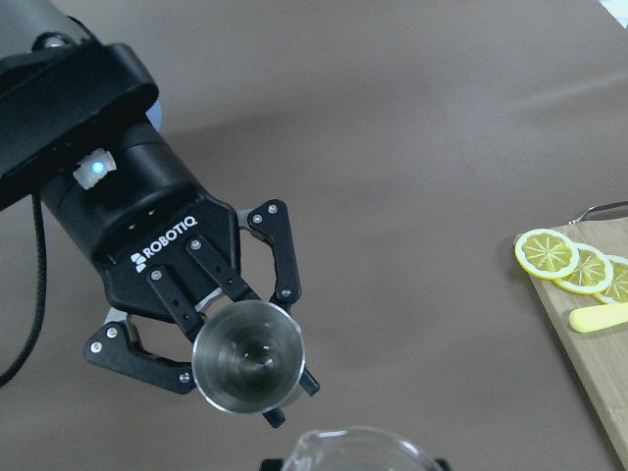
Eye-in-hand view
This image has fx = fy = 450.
(1) Find the real distance, not the image one, between the surface at (220, 184) and the surface at (362, 201).
Solution: 18.0 cm
(2) Which of the surface at (362, 201) and the surface at (150, 262) is at the front, depth-wise?
Solution: the surface at (150, 262)
(3) Which is the far one, the surface at (429, 384) or the surface at (220, 184)?
Solution: the surface at (220, 184)
(4) Checking: how far is the surface at (432, 246) from my camera right now?
Solution: 49.6 cm
(5) From this vantage point, how far off is the surface at (351, 204)?
Solution: 53.7 cm
